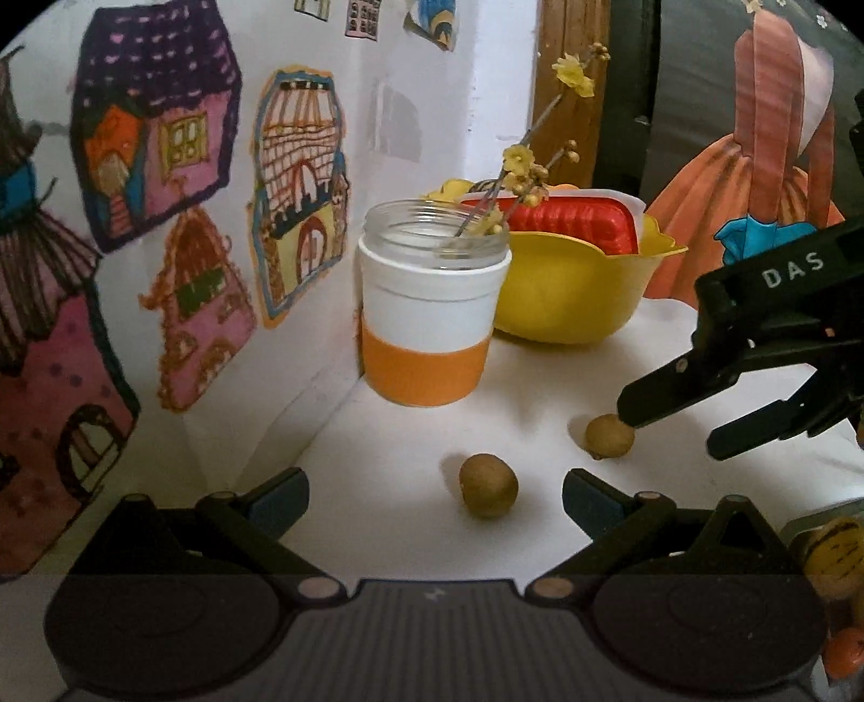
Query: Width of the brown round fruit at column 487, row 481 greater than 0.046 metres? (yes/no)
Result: No.
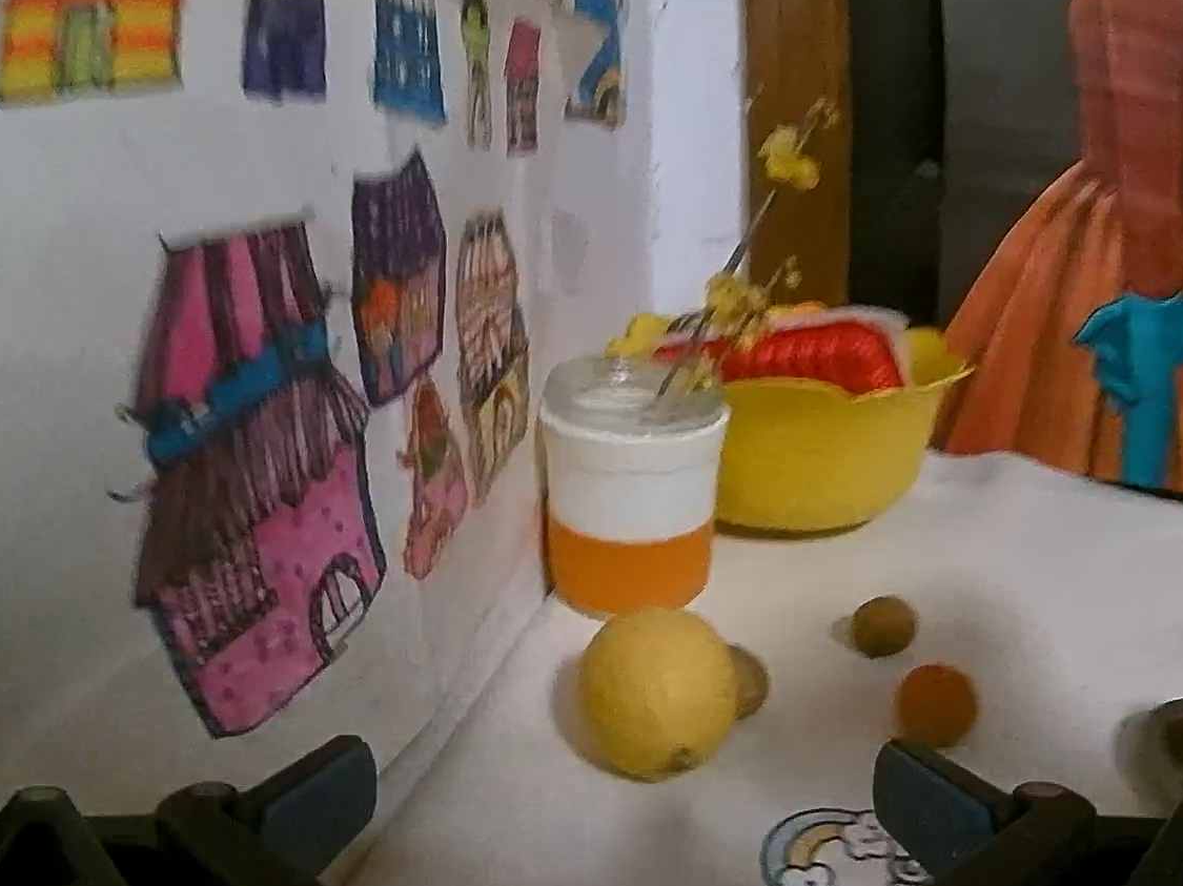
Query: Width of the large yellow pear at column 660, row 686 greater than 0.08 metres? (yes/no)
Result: No.
